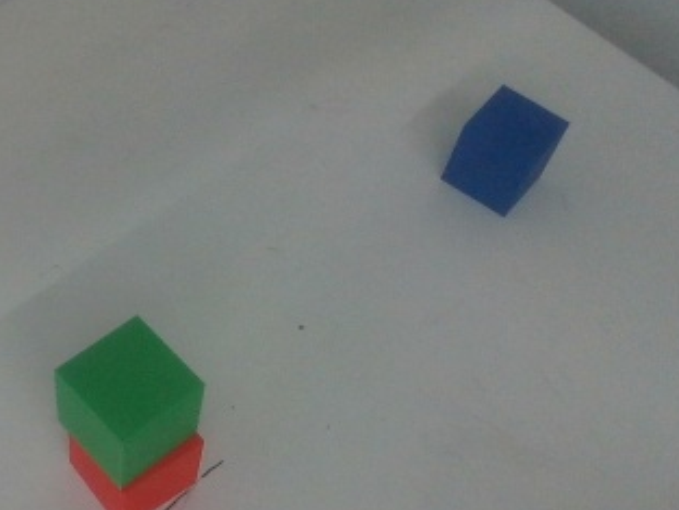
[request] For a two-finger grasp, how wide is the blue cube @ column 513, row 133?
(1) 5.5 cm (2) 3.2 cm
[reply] (1)
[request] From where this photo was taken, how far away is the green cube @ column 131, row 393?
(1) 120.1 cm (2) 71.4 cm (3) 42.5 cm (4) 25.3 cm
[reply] (3)
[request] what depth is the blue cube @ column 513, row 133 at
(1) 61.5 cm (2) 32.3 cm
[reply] (1)
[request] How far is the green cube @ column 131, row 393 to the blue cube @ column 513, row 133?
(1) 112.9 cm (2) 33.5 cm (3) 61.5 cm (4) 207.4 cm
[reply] (2)
